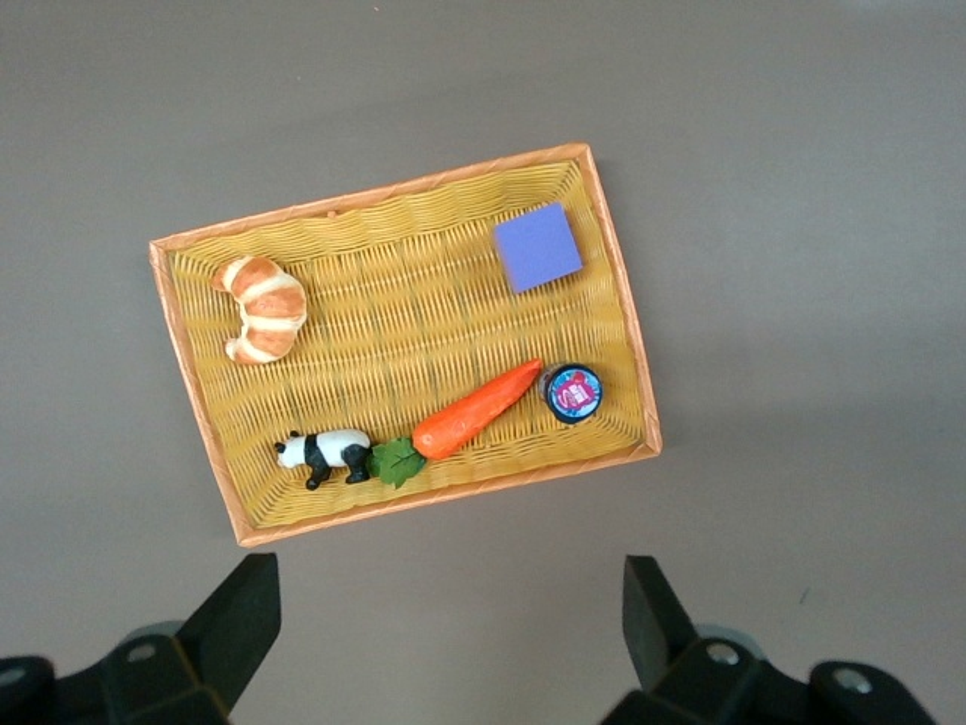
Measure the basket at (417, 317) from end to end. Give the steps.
Real size ≈ 39.5 cm
Edges: (190, 397), (630, 294)
Size in the image = √((630 − 190)² + (397 − 294)²) = 452 px
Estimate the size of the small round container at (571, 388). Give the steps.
Real size ≈ 4.9 cm
Edges: (546, 404), (599, 377)
Size in the image = √((599 − 546)² + (404 − 377)²) = 59 px
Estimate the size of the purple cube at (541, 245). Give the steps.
Real size ≈ 6.2 cm
Edges: (502, 260), (570, 235)
Size in the image = √((570 − 502)² + (260 − 235)²) = 72 px
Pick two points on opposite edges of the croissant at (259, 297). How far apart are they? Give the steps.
Real size ≈ 9.5 cm
Edges: (252, 257), (272, 360)
Size in the image = √((272 − 252)² + (360 − 257)²) = 105 px
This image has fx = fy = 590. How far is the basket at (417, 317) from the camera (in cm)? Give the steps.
Depth = focal length × real size / size in the image = 590 × 39.5 / 452 = 51.6 cm
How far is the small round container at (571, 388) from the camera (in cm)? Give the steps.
Depth = focal length × real size / size in the image = 590 × 4.9 / 59 = 49.0 cm
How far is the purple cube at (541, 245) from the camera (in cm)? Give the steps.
Depth = focal length × real size / size in the image = 590 × 6.2 / 72 = 50.8 cm
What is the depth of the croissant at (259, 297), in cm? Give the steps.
Depth = focal length × real size / size in the image = 590 × 9.5 / 105 = 53.4 cm
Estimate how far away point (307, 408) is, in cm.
57.5
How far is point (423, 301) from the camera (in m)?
0.568
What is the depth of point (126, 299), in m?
0.570
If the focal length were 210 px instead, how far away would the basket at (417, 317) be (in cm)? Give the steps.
Depth = focal length × real size / size in the image = 210 × 39.5 / 452 = 18.4 cm
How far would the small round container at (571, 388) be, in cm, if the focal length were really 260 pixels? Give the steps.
Depth = focal length × real size / size in the image = 260 × 4.9 / 59 = 21.6 cm
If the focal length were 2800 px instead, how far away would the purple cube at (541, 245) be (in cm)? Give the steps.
Depth = focal length × real size / size in the image = 2800 × 6.2 / 72 = 241.1 cm
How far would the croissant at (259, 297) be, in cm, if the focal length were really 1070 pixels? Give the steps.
Depth = focal length × real size / size in the image = 1070 × 9.5 / 105 = 96.8 cm
